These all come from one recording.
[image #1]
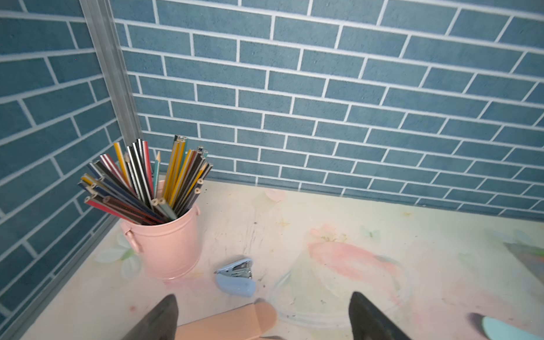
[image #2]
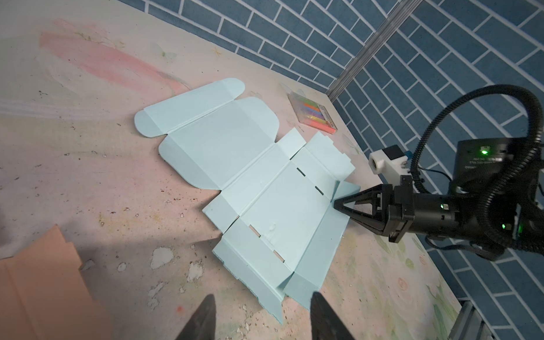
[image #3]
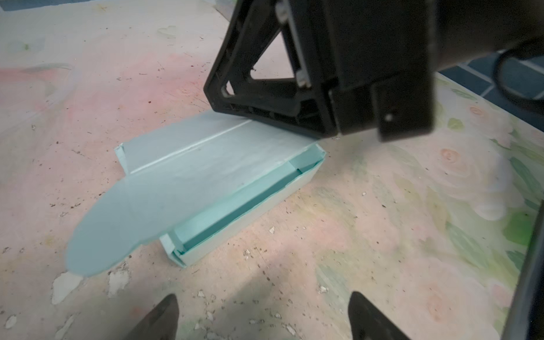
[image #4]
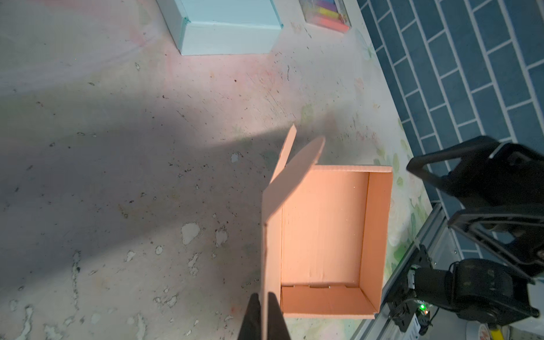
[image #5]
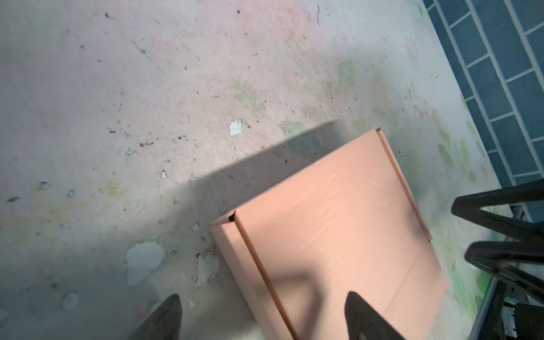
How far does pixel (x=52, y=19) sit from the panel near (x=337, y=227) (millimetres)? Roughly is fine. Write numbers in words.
Two hundred one millimetres
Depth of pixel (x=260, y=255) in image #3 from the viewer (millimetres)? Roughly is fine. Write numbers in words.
One hundred sixty-eight millimetres
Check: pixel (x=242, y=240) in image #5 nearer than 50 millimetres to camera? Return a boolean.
False
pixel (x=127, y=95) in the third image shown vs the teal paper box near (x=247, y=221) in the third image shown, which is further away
Pixel (x=127, y=95) in the third image shown
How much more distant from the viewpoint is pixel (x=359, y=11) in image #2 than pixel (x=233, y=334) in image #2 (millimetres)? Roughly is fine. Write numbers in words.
Four hundred fifty-eight millimetres
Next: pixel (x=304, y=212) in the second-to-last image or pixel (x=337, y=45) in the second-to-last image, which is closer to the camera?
Pixel (x=304, y=212) in the second-to-last image
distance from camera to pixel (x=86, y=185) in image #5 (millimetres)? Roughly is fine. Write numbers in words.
Ninety-eight millimetres
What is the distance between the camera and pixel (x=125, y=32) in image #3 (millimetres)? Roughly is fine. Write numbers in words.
Three hundred thirty-eight millimetres
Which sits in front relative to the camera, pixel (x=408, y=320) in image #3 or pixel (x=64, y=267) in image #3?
Pixel (x=64, y=267) in image #3
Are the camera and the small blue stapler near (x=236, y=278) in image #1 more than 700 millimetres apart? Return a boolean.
False
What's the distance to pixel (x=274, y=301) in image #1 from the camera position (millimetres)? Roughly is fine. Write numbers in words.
Two hundred eighty-nine millimetres
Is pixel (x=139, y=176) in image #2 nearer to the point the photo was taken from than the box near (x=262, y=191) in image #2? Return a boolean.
True
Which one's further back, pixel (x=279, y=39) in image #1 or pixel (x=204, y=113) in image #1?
Pixel (x=204, y=113) in image #1
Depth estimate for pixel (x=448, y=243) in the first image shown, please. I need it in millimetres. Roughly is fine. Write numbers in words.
Four hundred fifty-three millimetres
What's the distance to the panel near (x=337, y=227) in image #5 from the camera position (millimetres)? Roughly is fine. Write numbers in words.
One hundred twenty-one millimetres
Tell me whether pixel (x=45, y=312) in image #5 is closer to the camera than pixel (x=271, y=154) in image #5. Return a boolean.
True
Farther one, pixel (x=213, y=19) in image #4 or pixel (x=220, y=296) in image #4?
Pixel (x=213, y=19) in image #4
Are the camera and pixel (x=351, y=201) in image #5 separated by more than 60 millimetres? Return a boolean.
True
